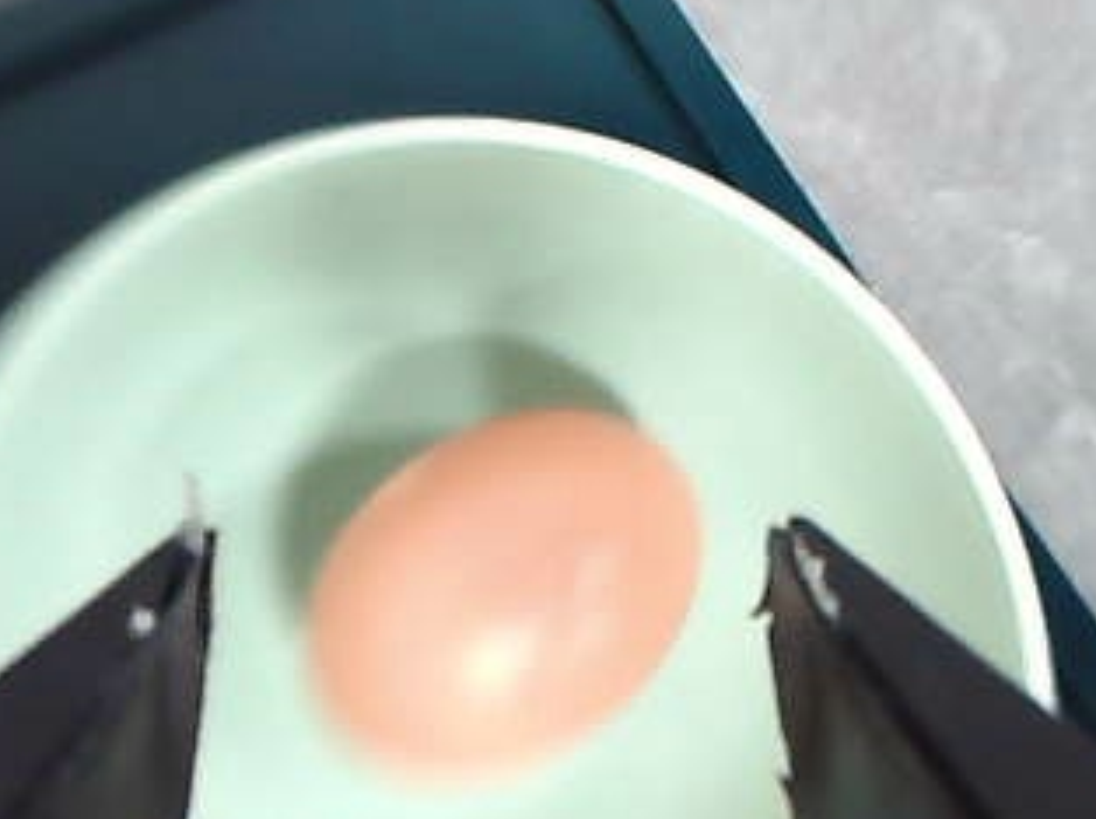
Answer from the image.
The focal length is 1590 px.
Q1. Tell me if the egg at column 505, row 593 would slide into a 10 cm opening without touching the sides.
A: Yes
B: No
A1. A

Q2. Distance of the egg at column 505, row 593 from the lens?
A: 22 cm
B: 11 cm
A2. A

